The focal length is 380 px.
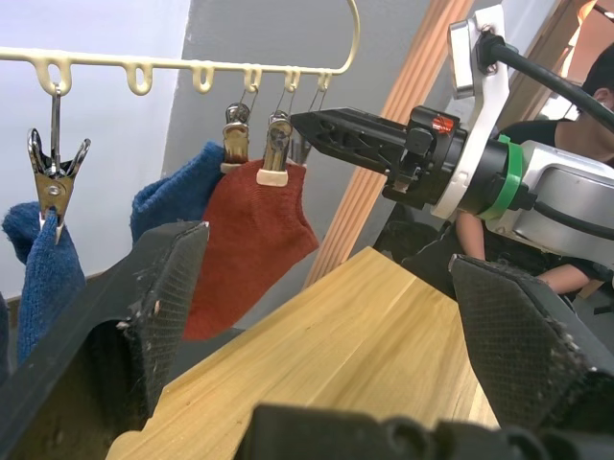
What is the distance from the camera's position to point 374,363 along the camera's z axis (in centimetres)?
42.6

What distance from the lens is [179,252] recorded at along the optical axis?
79 mm

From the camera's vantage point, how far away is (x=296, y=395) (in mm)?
354

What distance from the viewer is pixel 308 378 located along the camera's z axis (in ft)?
1.243

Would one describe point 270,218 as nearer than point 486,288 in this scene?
No

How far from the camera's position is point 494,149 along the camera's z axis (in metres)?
0.216

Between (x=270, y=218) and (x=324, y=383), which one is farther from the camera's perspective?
(x=324, y=383)

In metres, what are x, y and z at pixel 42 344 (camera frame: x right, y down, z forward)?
(-0.040, 0.018, 0.058)

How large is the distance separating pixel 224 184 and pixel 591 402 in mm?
231

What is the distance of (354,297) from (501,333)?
17.74 inches

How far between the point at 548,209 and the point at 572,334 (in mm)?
175

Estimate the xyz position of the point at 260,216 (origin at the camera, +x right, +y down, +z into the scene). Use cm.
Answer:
(-2.9, -1.0, 26.8)

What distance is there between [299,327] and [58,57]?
35.3 centimetres

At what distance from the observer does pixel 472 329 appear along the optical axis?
0.311ft

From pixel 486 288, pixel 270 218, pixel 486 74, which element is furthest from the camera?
pixel 270 218

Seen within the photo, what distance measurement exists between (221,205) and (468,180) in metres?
0.162

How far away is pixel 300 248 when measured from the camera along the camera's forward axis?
0.287 m

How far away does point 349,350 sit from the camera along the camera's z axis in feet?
1.419

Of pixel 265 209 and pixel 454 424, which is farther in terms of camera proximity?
pixel 265 209

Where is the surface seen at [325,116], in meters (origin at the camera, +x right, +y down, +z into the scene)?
(0.014, -0.068, 0.226)

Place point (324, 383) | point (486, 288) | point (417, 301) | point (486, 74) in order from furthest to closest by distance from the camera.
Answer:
point (417, 301), point (324, 383), point (486, 74), point (486, 288)

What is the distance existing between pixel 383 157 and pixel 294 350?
261 millimetres

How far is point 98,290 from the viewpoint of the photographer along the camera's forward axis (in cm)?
6.6
